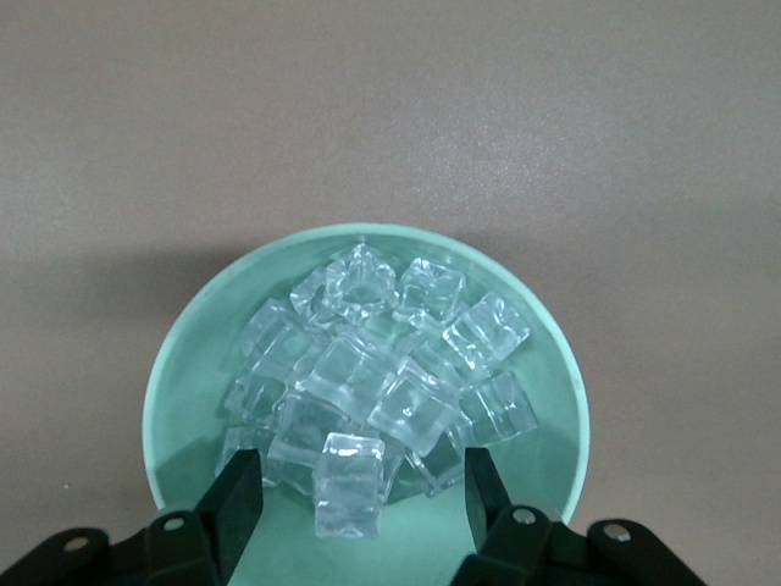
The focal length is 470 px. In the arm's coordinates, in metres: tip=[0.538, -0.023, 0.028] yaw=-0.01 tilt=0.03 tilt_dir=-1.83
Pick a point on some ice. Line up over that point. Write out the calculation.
Ice: at (348, 470)
Where the gripper would land: (362, 466)
Gap right in the image ≈ -0.005 m
Gap up in the image ≈ -0.001 m
Image right, in the arm's axes = (cos(yaw), sin(yaw)) = (cos(-0.01), sin(-0.01)) = (1.000, -0.010)
Image up, in the arm's axes = (-sin(yaw), cos(yaw)) = (0.010, 1.000)
Move = gap right × image right + gap up × image up = -0.005 × (1.000, -0.010) + (-0.001) × (0.010, 1.000) = (-0.005, -0.001) m
New position = tip + move = (0.538, -0.023) + (-0.005, -0.001) = (0.533, -0.024) m
Length of the move = √((-0.005)² + (-0.001)²) = 0.005 m
Already lined up (within 0.02 m)? 0.005 < 0.02, so yes
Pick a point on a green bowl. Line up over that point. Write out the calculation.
Green bowl: at (424, 540)
Where the gripper would land: (362, 466)
Gap right in the image ≈ 0.021 m
Gap up in the image ≈ -0.028 m
Image right, in the arm's axes = (cos(yaw), sin(yaw)) = (cos(-0.01), sin(-0.01)) = (1.000, -0.010)
Image up, in the arm's axes = (-sin(yaw), cos(yaw)) = (0.010, 1.000)
Move = gap right × image right + gap up × image up = 0.021 × (1.000, -0.010) + (-0.028) × (0.010, 1.000) = (0.021, -0.028) m
New position = tip + move = (0.538, -0.023) + (0.021, -0.028) = (0.559, -0.051) m
Length of the move = √(0.021² + (-0.028)²) = 0.035 m
Already lined up (within 0.02 m)? 0.035 ≥ 0.02, so no
